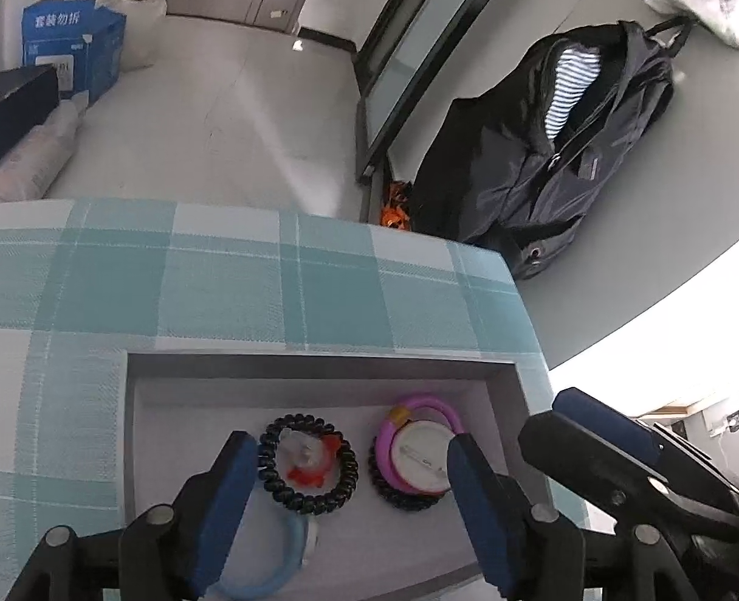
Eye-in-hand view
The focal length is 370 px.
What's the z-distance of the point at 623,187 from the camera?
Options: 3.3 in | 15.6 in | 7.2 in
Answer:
15.6 in
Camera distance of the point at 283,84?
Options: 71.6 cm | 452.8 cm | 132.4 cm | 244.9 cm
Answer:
132.4 cm
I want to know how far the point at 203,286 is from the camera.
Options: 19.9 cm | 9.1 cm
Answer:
19.9 cm
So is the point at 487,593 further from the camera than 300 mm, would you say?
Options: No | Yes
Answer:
No
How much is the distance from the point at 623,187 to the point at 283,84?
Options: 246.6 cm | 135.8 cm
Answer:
135.8 cm
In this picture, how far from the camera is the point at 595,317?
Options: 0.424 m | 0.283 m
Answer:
0.424 m
